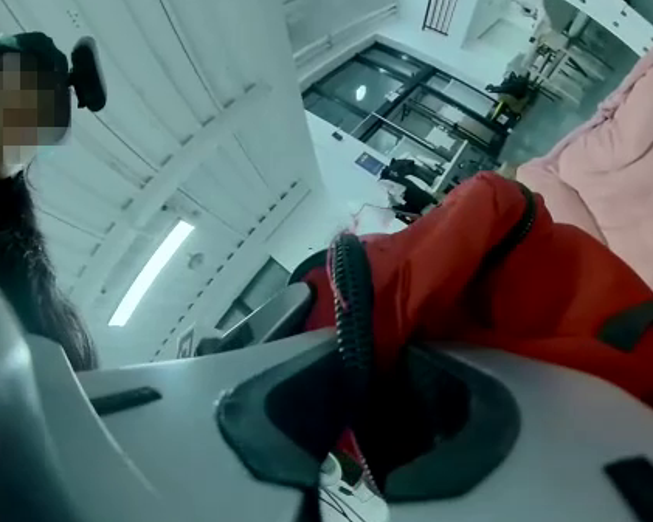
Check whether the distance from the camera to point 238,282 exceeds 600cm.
no
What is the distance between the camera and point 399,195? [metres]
2.935m
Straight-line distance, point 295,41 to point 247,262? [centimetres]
395.8cm
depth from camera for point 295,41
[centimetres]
319.0cm
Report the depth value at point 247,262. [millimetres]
3292mm
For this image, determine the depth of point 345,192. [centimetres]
329.7cm
